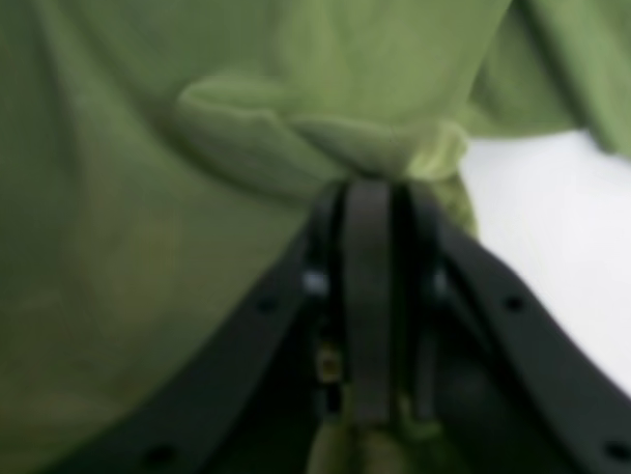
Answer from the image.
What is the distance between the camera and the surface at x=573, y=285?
0.236 m
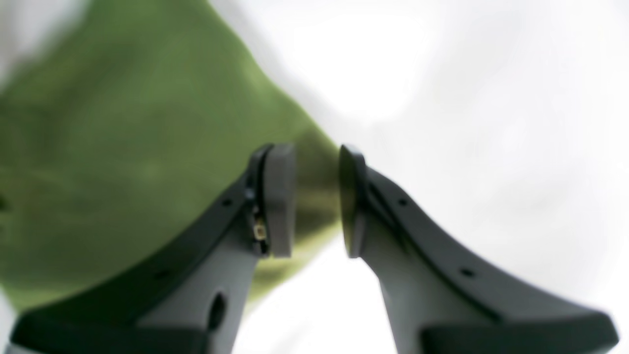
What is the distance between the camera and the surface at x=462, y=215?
0.169 m
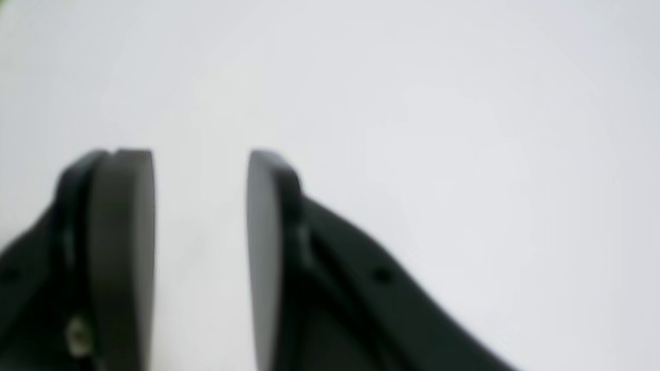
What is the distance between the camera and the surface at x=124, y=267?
0.079 m
